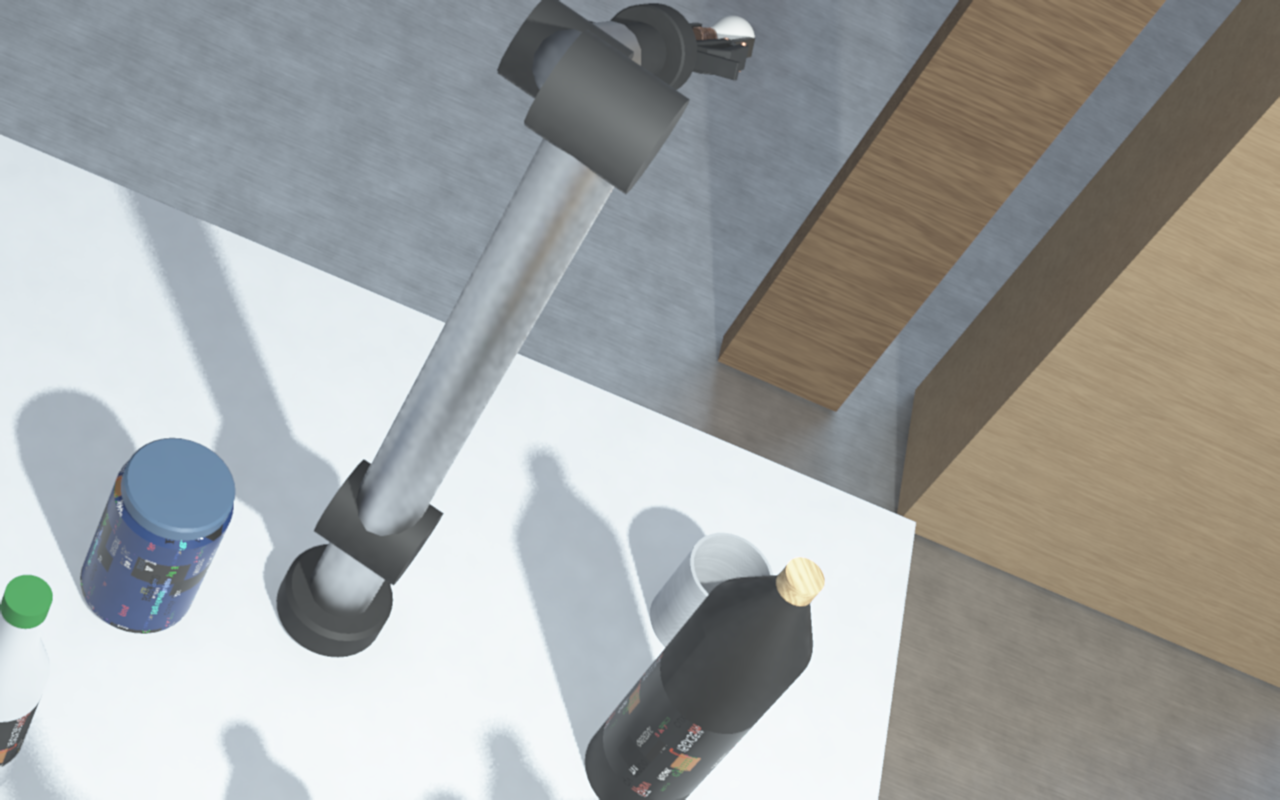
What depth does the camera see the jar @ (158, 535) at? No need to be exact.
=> It's roughly 1.6 meters from the lens.
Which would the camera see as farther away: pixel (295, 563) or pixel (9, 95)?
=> pixel (9, 95)
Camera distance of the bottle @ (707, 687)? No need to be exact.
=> Depth: 1.6 meters.
